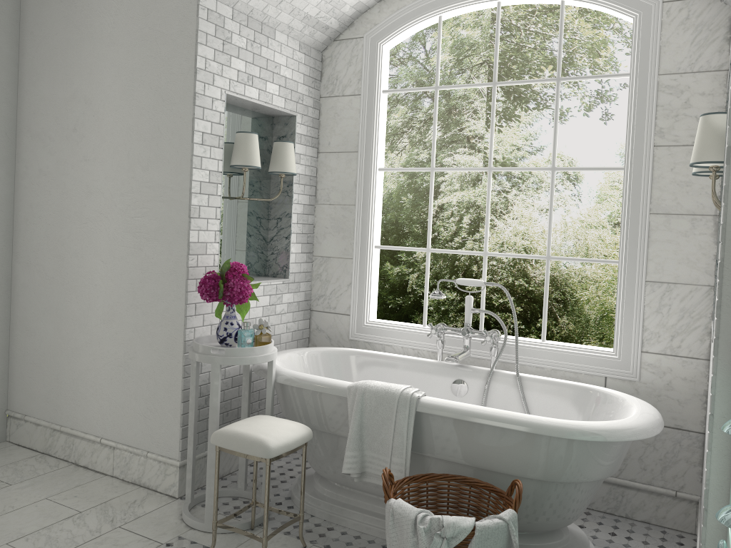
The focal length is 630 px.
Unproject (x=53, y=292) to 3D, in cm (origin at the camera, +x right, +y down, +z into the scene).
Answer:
(-195, 28, 395)

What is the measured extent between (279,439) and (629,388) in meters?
1.96

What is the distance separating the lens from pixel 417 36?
31.6 feet

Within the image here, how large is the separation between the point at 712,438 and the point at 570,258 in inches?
61.2

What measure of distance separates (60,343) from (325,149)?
6.96ft

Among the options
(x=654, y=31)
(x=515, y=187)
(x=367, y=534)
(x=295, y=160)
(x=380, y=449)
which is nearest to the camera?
(x=380, y=449)

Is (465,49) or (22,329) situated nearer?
(22,329)

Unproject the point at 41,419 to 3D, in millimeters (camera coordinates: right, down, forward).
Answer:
(-2060, 1096, 4016)

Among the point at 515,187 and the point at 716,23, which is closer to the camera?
the point at 716,23

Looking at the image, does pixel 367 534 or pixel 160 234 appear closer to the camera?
pixel 367 534

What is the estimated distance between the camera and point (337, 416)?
3167 mm

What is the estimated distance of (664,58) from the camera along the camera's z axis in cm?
339

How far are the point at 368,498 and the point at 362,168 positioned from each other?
6.86 feet

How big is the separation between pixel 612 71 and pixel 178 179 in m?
6.74

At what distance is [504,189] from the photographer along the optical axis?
29.5ft

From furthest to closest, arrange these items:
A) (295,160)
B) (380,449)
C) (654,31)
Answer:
1. (295,160)
2. (654,31)
3. (380,449)

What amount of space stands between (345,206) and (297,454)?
169cm

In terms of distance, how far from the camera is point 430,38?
954 cm

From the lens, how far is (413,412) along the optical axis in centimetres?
286

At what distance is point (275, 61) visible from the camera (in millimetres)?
3969

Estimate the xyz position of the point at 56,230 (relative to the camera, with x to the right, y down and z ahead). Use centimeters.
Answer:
(-192, -10, 394)

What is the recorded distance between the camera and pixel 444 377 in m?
3.68

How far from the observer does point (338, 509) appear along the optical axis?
10.7 feet
